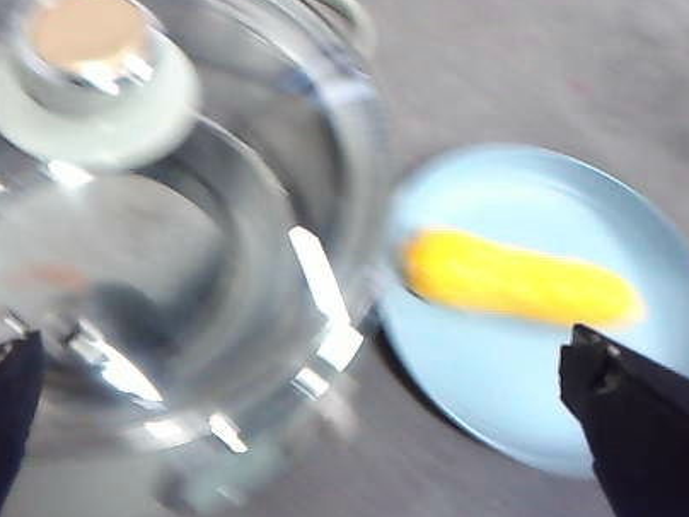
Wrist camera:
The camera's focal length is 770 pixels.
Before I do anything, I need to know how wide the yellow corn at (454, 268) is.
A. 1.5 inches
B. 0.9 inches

A

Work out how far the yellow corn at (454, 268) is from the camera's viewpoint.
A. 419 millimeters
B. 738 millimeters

A

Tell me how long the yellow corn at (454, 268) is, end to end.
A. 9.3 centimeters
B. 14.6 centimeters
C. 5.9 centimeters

B

